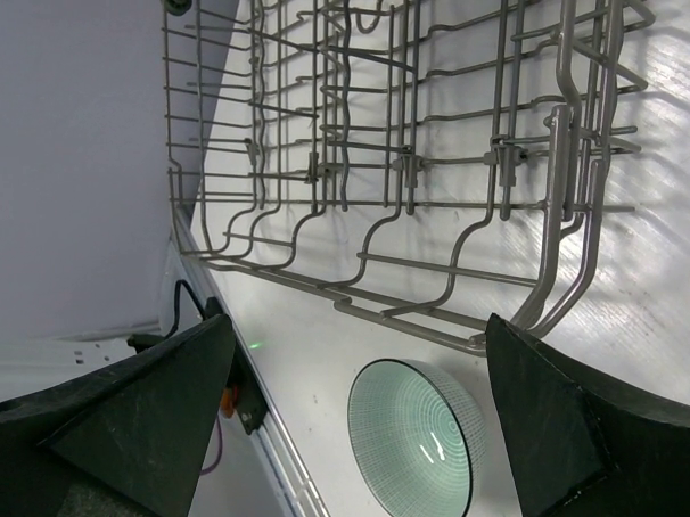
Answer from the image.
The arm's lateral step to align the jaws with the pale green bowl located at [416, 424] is 3.7 centimeters right.
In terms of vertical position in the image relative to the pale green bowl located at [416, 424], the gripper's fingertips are further up.
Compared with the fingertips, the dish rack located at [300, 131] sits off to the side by 7.1 centimeters left.
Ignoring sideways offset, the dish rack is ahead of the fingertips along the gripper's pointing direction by 31.5 centimeters.
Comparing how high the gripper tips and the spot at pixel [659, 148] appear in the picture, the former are lower.
